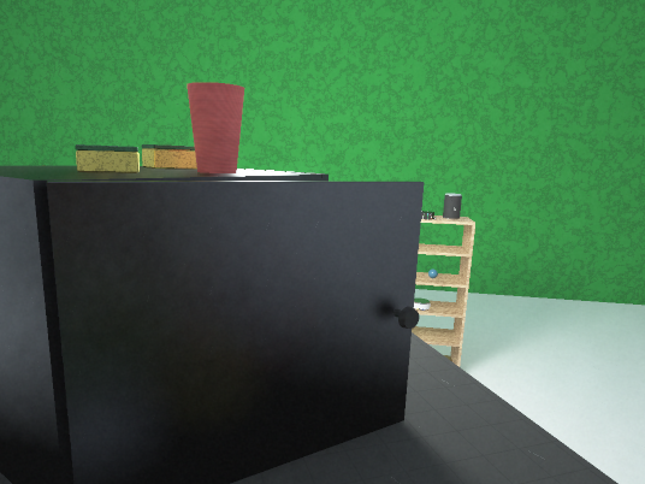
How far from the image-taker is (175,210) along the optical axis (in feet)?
1.325

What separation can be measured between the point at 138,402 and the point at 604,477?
52.4 centimetres

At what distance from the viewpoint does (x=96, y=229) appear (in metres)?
0.372

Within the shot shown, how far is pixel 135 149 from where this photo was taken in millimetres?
513

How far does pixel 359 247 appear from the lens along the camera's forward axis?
524 mm

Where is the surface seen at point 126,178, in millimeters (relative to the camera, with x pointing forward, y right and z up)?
(418, -179, 58)

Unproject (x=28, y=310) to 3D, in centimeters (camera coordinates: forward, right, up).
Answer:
(39.0, -25.5, -5.9)

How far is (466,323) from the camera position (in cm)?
277.2

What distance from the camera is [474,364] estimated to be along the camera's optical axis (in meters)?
2.210

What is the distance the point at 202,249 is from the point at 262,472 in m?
0.271

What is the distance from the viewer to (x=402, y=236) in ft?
1.828

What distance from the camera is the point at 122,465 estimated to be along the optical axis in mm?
417

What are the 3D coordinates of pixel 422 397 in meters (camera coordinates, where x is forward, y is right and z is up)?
(0.687, 0.153, -0.236)

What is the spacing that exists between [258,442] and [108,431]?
0.524 ft

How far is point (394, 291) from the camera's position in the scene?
566mm

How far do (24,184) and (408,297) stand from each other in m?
0.427

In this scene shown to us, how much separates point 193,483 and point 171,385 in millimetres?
116
